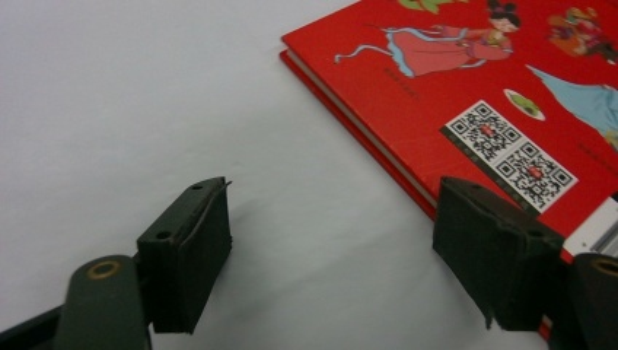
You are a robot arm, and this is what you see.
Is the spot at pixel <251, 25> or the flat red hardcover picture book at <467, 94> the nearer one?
the flat red hardcover picture book at <467, 94>
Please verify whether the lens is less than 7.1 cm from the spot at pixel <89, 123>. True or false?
false
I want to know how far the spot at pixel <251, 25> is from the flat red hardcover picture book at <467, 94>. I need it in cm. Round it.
10 cm
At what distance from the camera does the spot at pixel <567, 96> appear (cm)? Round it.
11 cm
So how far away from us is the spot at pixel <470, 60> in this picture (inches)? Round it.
5 in
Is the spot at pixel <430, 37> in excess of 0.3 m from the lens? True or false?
false
